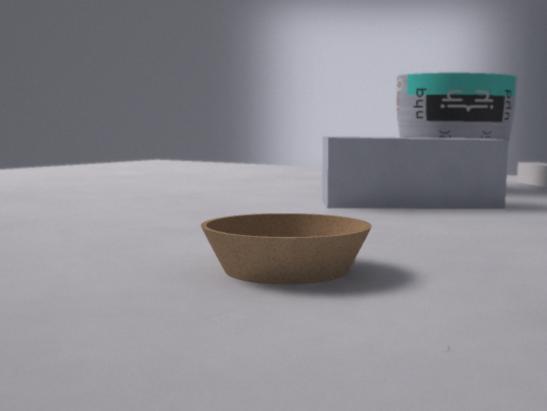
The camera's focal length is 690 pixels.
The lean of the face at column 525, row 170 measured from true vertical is 0 degrees.
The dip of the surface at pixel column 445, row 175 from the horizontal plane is 90 degrees.
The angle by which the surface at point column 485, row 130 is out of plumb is 9 degrees.
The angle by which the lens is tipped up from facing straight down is 83 degrees.
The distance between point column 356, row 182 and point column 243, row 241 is 220 mm.
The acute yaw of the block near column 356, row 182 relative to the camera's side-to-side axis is 1 degree.
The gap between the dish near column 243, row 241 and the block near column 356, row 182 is 157 mm.
